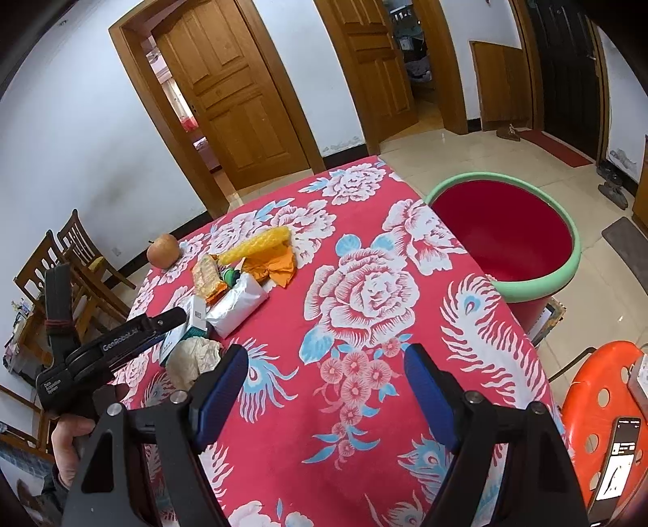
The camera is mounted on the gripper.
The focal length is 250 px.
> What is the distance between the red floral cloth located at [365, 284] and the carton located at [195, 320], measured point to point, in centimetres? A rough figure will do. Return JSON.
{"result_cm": 17}
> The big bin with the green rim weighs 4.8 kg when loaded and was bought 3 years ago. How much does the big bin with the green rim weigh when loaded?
It weighs 4.8 kg when loaded.
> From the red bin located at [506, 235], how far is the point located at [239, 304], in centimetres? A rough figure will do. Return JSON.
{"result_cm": 46}
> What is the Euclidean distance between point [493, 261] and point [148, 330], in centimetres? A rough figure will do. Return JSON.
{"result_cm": 57}
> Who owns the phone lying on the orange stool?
Can't tell from the photo.
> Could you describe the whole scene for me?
A table covered with a red floral cloth stands in a tiled room, with a cluster of small items such as a yellow mesh sleeve, an orange cloth or bag, a white packet and a small box on it. Black gripper parts and a hand reach in from the near side. Around the table are wooden chairs, wooden doors, a large red and green bin and an orange stool with a phone on it.
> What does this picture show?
It shows a red floral-covered table with a few small items on it in a tiled room, seen from behind black gripper jaws.
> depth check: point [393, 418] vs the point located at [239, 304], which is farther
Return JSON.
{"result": "point located at [239, 304]"}
